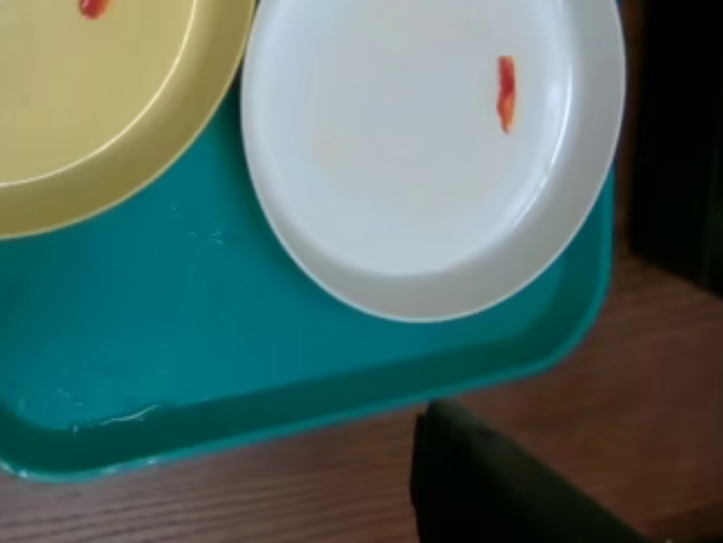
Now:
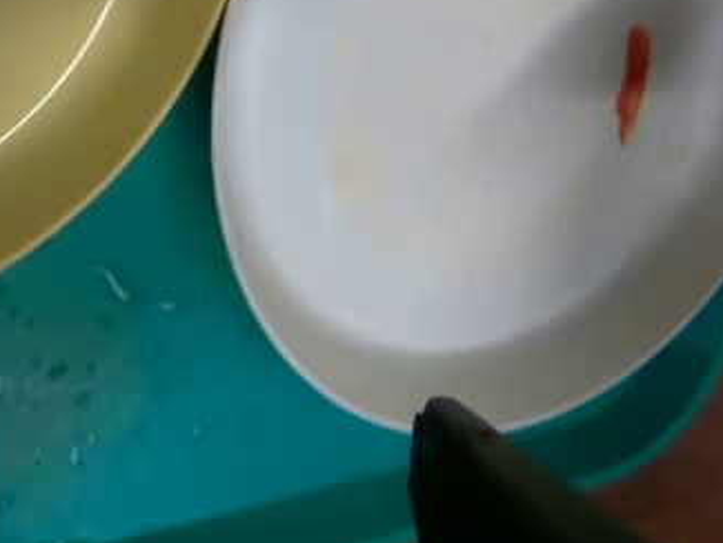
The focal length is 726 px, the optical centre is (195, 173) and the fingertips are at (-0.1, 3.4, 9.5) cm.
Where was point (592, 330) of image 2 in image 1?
[503, 258]
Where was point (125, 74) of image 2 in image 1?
[190, 93]
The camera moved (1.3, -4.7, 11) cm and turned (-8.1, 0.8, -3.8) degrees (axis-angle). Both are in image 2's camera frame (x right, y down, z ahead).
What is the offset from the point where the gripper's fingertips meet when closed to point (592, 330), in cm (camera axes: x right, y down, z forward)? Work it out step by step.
Match in image 1: (503, 258)
Lens distortion: small
Without the rotation = (503, 258) rotated by (8.1, -0.8, 3.8) degrees = (486, 174)
Disparity in y = 174 - 330 = -156 px
Pixels from centre = 174 - 173 = 1 px
Depth = (focal length * move down - pixels from centre * move ahead) / disparity = (726 * (-4.7) - 1 * 11) / (-156) = (-3412.2 - 11) / (-156) = -3423.2 / (-156) = 21.9 cm
Right of the camera = (x - centre x) * depth / focal length = (592 - 195) * 21.9 / 726 = 12.0 cm
Down from the camera = (y - centre y) * depth / focal length = (330 - 173) * 21.9 / 726 = 4.7 cm
From the fingertips = (right, down, depth) - fingertips = (12.0, 4.7, 21.9) - (-0.1, 3.4, 9.5) = (12.1, 1.3, 12.4) cm
If I closed now, would that point be between the fingertips? no
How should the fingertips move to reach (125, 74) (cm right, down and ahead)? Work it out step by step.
Match in image 1: (190, 93)
Lens distortion: small
Without the rotation = (190, 93) rotated by (8.1, -0.8, 3.8) degrees = (189, -14)
Disparity in y = -14 - 74 = -88 px
Pixels from centre = -14 - 173 = -187 px
Depth = (focal length * move down - pixels from centre * move ahead) / disparity = (726 * (-4.7) - (-187) * 11) / (-88) = (-3412.2 - (-2057)) / (-88) = -1355.2 / (-88) = 15.4 cm
Right of the camera = (x - centre x) * depth / focal length = (125 - 195) * 15.4 / 726 = -1.5 cm
Down from the camera = (y - centre y) * depth / focal length = (74 - 173) * 15.4 / 726 = -2.1 cm
From the fingertips = (right, down, depth) - fingertips = (-1.5, -2.1, 15.4) - (-0.1, 3.4, 9.5) = (-1.4, -5.5, 5.9) cm
If I closed now, would that point be between the fingertips? no
